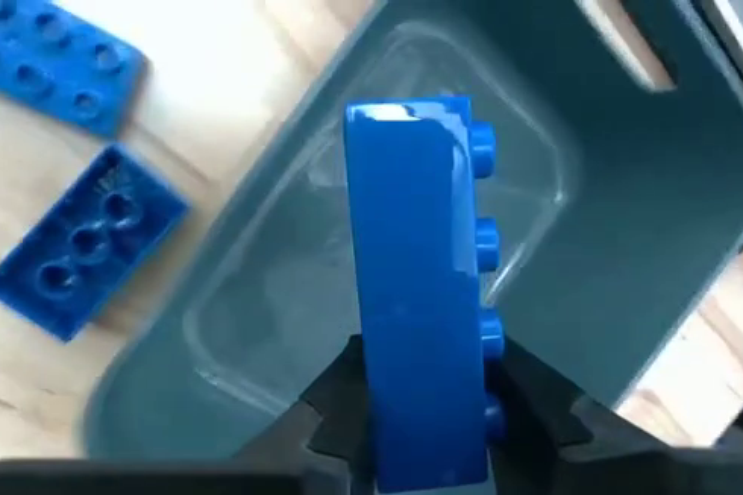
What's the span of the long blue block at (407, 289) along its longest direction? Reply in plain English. It's 6.1 centimetres long.
